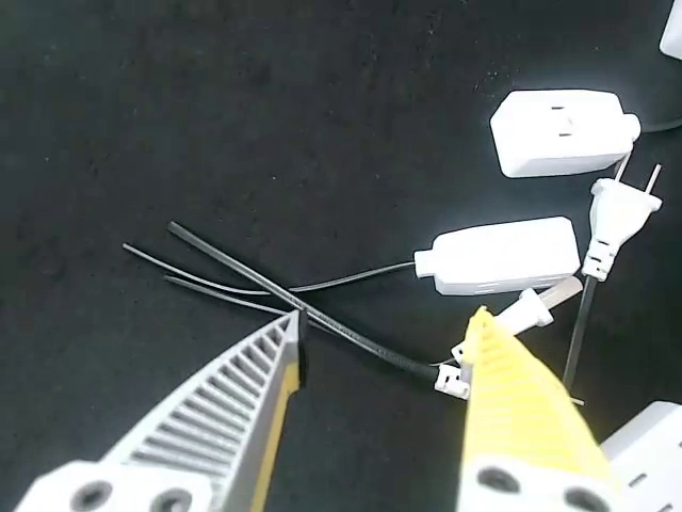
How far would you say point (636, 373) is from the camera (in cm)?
18.7

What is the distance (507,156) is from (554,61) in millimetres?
61

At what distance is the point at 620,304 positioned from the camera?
0.19 m

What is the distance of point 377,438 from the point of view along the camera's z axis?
18.9 centimetres

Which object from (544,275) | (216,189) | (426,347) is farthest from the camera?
(216,189)

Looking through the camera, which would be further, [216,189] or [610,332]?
[216,189]

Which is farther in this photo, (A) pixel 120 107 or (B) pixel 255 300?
(A) pixel 120 107

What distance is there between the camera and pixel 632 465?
16.6 centimetres

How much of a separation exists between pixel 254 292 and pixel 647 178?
17.2 centimetres

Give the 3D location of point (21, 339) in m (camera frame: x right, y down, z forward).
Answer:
(-0.133, 0.038, 0.209)

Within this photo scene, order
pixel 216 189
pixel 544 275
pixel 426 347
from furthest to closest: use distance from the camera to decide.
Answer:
pixel 216 189 → pixel 426 347 → pixel 544 275

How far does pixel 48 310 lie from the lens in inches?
8.32

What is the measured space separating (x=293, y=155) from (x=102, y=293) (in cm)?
10.3

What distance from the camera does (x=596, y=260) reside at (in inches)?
7.61

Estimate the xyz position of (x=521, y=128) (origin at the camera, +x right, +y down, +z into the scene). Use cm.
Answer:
(7.4, -4.7, 18.8)

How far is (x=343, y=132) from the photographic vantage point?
219mm

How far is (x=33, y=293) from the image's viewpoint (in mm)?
213

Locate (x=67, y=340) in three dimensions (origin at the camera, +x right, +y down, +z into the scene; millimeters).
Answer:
(-112, 38, 208)

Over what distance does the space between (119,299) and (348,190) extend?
11.0 centimetres

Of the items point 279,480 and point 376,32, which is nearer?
point 279,480

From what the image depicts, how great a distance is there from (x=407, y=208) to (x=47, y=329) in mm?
163

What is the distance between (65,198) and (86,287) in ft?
0.14

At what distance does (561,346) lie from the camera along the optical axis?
0.19 metres
